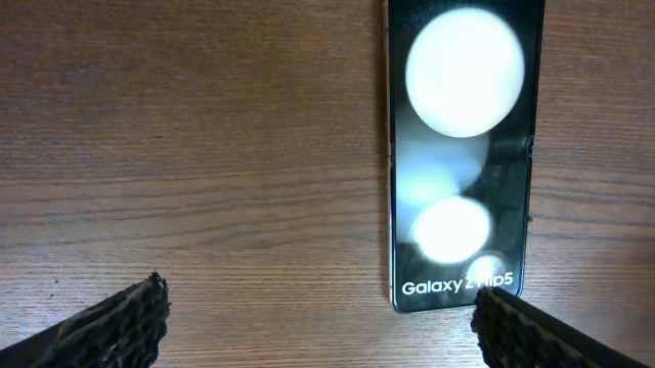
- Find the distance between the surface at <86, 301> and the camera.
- 16.0 cm
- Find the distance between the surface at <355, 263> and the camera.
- 17.0 cm
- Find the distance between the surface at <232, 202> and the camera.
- 15.8 cm
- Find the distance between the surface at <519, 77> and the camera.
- 15.3 cm
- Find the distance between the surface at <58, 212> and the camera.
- 15.1 cm
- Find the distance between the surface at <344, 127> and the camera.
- 15.7 cm
